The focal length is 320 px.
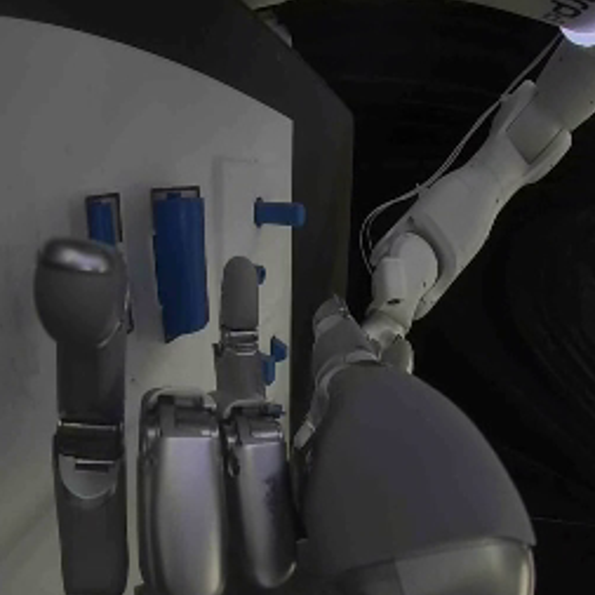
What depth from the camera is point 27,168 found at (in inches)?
3.82

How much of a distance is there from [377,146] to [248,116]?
117.4cm

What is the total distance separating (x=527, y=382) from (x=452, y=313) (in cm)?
31.0

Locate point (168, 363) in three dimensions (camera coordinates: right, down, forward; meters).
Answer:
(-0.083, 0.032, 0.191)

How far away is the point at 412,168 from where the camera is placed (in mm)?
1283

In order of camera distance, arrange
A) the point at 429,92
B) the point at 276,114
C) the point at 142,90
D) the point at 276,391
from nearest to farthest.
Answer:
1. the point at 142,90
2. the point at 276,114
3. the point at 276,391
4. the point at 429,92

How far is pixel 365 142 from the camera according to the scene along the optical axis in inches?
51.22

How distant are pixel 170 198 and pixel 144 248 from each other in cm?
2.4

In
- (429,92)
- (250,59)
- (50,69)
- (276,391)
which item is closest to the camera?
(50,69)

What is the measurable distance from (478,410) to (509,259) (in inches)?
16.92

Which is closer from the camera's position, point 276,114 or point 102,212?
point 102,212

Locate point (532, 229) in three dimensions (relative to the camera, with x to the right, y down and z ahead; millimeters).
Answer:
(824, -222, 943)

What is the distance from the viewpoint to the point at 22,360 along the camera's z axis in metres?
0.10

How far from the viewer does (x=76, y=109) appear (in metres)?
0.12

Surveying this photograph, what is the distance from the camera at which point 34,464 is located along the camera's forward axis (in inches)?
3.98

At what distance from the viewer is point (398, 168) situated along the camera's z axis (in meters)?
1.30

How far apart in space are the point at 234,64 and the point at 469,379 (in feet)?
2.98

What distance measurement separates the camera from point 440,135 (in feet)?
3.97

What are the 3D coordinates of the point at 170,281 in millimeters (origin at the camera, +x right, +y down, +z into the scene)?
(-65, -8, 155)

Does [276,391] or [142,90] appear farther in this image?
[276,391]

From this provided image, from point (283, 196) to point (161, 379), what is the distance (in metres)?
0.21

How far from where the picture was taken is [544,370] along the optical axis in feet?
2.75

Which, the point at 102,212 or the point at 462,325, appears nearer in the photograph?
the point at 102,212
